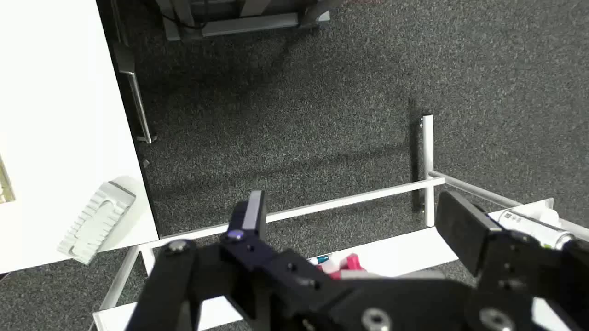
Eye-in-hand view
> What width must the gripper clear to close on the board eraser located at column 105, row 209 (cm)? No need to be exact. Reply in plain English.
A grasp on the board eraser located at column 105, row 209 requires a jaw opening of about 5 centimeters.
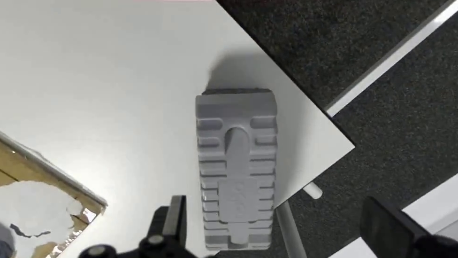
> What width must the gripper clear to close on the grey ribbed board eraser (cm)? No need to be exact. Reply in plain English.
A grasp on the grey ribbed board eraser requires a jaw opening of about 5 centimeters.
